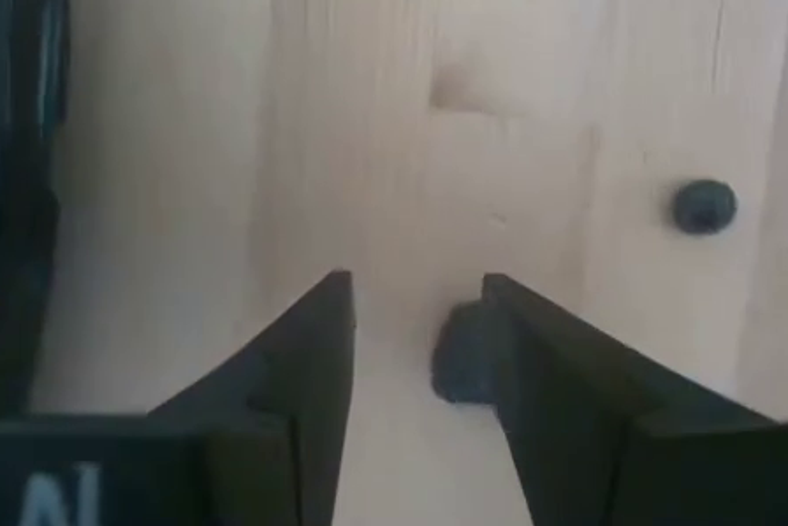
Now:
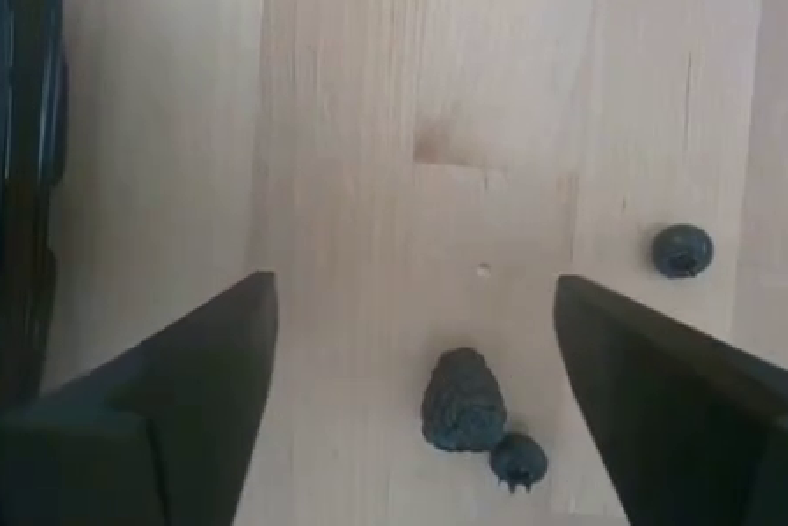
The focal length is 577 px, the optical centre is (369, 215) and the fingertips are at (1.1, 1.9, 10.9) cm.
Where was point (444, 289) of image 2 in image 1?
[456, 240]
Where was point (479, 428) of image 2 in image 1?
[489, 380]
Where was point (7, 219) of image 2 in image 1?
[7, 161]
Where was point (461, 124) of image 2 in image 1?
[479, 69]
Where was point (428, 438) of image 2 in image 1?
[438, 392]
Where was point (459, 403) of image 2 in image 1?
[469, 356]
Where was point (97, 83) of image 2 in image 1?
[102, 19]
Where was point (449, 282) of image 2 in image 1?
[462, 232]
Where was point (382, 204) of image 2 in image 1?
[396, 151]
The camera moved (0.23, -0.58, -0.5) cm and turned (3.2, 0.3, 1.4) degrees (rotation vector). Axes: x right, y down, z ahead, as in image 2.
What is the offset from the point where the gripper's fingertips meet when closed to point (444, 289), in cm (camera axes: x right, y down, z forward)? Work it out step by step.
Match in image 1: (456, 240)
Lens distortion: small
With the camera's turn undone = (456, 240) rotated by (-3.2, -0.3, -1.4) degrees = (454, 270)
Shift in y = 270 - 289 = -19 px
Pixels from centre = 270 - 215 = 55 px
Depth = (focal length * move down - pixels from centre * move ahead) / shift = (577 * (-0.58) - 55 * (-0.5)) / (-19) = (-334.66 - (-27.5)) / (-19) = -307.16 / (-19) = 16.2 cm
Right of the camera = (x - centre x) * depth / focal length = (444 - 369) * 16.2 / 577 = 2.1 cm
Down from the camera = (y - centre y) * depth / focal length = (289 - 215) * 16.2 / 577 = 2.1 cm
Offset = (right, down, depth) - fingertips = (2.1, 2.1, 16.2) - (1.1, 1.9, 10.9) = (1.0, 0.2, 5.3) cm
Would closing now pinch that exact spot? no
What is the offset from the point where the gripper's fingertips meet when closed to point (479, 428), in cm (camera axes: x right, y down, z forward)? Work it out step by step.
Match in image 1: (489, 380)
Lens distortion: small
With the camera's turn undone = (489, 380) rotated by (-3.2, -0.3, -1.4) degrees = (492, 412)
Shift in y = 412 - 428 = -16 px
Pixels from centre = 412 - 215 = 197 px
Depth = (focal length * move down - pixels from centre * move ahead) / shift = (577 * (-0.58) - 197 * (-0.5)) / (-16) = (-334.66 - (-98.5)) / (-16) = -236.16 / (-16) = 14.8 cm
Right of the camera = (x - centre x) * depth / focal length = (479 - 369) * 14.8 / 577 = 2.8 cm
Down from the camera = (y - centre y) * depth / focal length = (428 - 215) * 14.8 / 577 = 5.5 cm
Offset = (right, down, depth) - fingertips = (2.8, 5.5, 14.8) - (1.1, 1.9, 10.9) = (1.7, 3.6, 3.9) cm
Would closing now pinch that exact spot? no
